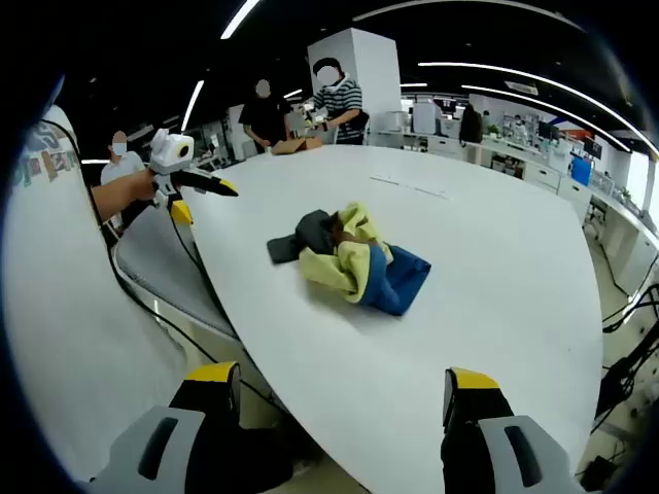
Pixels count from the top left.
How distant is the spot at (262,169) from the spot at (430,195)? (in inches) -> Approx. 36.5 in
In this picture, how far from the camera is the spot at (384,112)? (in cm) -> Approx. 267.4 cm
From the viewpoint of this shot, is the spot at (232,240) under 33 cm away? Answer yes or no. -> No
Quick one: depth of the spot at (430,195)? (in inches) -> Approx. 20.9 in
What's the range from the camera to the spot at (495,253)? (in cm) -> Approx. 31.0 cm
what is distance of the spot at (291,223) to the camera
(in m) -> Approx. 0.471 m
